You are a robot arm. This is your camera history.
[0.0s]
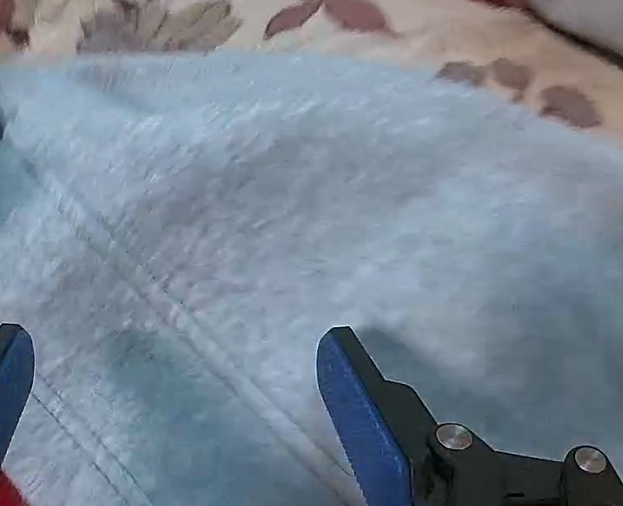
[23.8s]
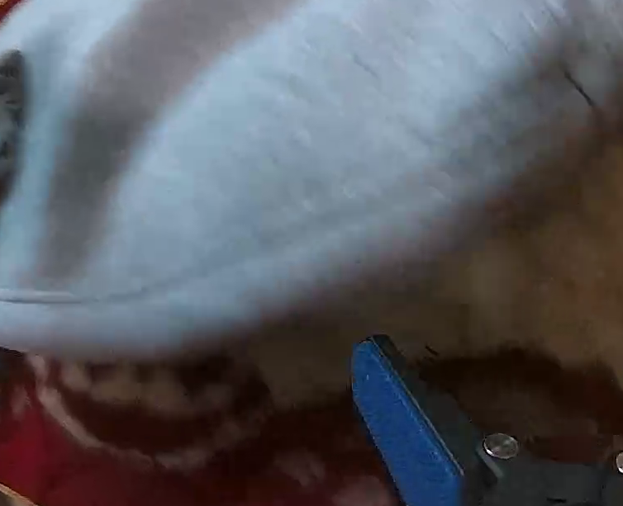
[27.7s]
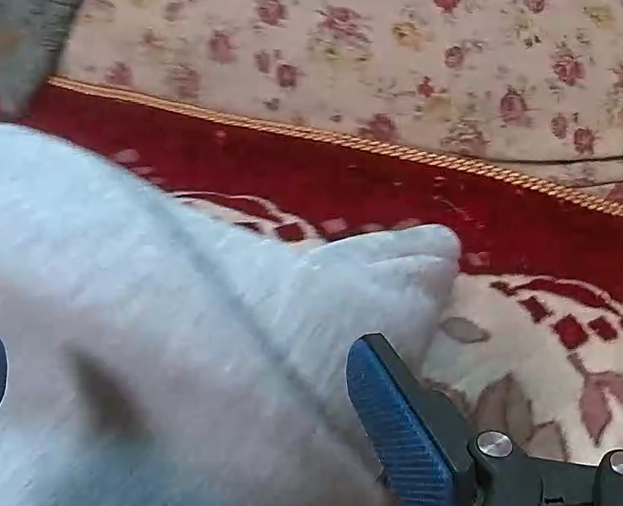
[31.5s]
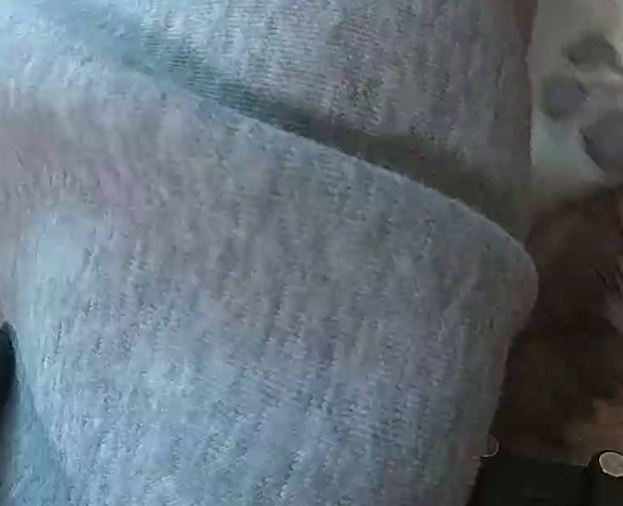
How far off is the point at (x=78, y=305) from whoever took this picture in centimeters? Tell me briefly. About 7.8 centimetres from the camera.
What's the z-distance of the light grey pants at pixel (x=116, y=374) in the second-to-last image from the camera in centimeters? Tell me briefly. About 13.0 centimetres from the camera.
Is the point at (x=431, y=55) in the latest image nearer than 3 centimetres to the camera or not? nope
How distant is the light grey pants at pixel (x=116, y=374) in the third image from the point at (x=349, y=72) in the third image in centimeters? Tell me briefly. Roughly 33.5 centimetres in a straight line.
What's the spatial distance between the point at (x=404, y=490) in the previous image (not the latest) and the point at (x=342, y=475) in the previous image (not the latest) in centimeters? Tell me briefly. Around 5.5 centimetres.
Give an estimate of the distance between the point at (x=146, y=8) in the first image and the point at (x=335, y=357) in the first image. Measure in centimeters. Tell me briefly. Close to 30.6 centimetres.
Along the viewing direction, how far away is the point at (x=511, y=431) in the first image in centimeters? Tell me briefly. Looks like 12.0 centimetres.
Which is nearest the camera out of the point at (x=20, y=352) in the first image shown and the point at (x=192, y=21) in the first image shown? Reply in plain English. Looks like the point at (x=20, y=352) in the first image shown.
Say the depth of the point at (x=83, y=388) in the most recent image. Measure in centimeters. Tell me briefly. Close to 7.7 centimetres.
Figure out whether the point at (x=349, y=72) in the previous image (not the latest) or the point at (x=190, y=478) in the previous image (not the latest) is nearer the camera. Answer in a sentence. It's the point at (x=190, y=478) in the previous image (not the latest).
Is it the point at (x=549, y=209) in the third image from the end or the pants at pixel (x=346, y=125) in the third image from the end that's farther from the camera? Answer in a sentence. The point at (x=549, y=209) in the third image from the end is the farther one.
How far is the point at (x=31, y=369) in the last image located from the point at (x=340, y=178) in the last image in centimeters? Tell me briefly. Best guess: 6.6 centimetres.
